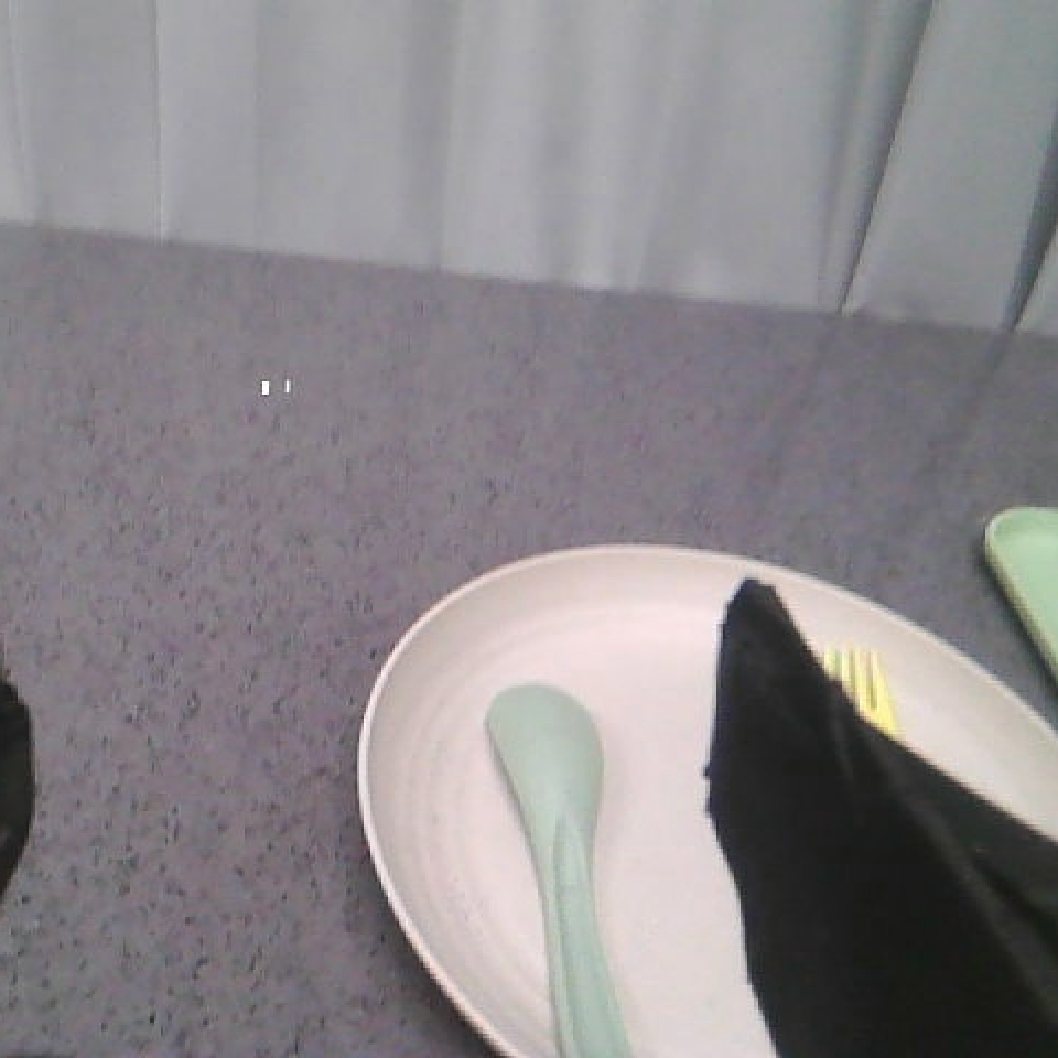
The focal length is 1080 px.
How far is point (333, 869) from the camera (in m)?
0.324
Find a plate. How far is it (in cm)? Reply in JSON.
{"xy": [611, 627], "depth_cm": 40.2}
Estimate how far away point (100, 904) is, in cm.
30.7
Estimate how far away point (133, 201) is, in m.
0.704
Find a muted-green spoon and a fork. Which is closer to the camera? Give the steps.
Muted-green spoon: pixel (538, 726), depth ≈ 35.2 cm
Fork: pixel (858, 666), depth ≈ 39.0 cm
Compare the depths: 35.2 < 39.0
Closer: muted-green spoon
